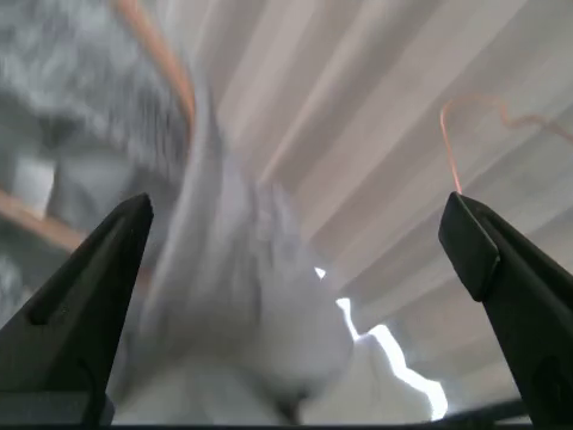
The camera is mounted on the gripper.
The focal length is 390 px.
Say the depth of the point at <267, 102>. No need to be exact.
About 1.2 metres
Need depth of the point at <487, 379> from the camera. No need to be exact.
About 1.2 metres
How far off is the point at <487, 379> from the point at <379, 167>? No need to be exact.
About 0.8 metres
